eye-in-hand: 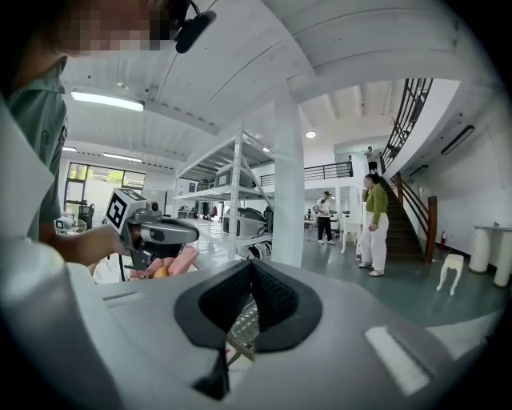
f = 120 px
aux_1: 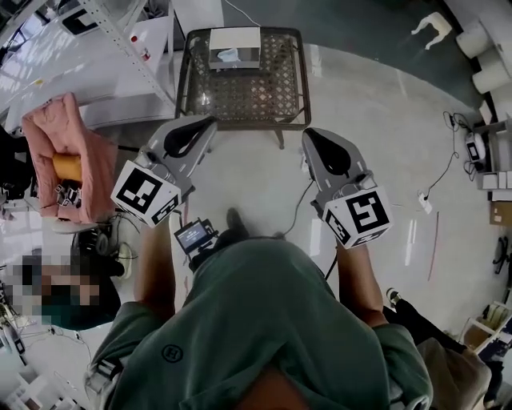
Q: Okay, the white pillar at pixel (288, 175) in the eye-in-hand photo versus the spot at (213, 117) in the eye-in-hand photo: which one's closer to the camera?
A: white pillar at pixel (288, 175) in the eye-in-hand photo
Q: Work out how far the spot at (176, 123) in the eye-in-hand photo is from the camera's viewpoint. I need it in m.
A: 1.71
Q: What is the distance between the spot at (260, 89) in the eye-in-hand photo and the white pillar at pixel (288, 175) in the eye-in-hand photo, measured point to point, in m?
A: 1.38
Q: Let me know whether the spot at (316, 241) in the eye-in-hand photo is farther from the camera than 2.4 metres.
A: yes
